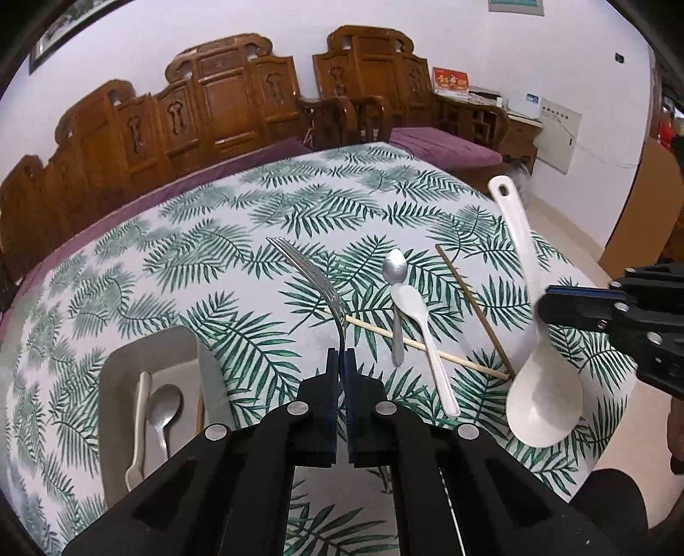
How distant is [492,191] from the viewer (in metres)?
0.130

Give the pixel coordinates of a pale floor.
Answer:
(577,240)

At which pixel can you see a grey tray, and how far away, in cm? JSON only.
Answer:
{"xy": [128, 364], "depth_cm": 19.0}

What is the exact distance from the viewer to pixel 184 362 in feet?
0.737

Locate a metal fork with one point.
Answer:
(314, 280)

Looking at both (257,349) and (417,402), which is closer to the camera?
(417,402)

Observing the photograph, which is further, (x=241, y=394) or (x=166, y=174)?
(x=166, y=174)

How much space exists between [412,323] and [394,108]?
141.5 centimetres

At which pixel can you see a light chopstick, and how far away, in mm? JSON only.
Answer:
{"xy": [456, 359], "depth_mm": 219}

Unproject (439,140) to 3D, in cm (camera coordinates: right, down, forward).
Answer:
(44.6, -68.8, 99.6)

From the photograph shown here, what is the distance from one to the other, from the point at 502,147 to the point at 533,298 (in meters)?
1.297

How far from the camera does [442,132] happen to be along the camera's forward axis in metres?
1.138

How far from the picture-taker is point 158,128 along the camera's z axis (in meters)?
0.817

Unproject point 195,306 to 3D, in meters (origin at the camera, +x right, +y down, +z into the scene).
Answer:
(-0.177, 0.018, 0.283)

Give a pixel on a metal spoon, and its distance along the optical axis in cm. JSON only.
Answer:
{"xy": [163, 411], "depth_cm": 18.6}

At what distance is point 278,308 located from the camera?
275mm

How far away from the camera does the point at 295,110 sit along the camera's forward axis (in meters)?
1.033

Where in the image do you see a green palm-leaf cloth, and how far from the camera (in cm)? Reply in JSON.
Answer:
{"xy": [240, 240], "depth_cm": 36.8}

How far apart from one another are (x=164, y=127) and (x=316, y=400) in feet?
4.440

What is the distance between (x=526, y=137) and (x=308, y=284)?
1.668m

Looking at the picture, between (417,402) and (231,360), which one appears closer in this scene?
(417,402)

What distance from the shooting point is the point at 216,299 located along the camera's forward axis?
29.0 cm

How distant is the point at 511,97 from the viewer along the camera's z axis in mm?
1096
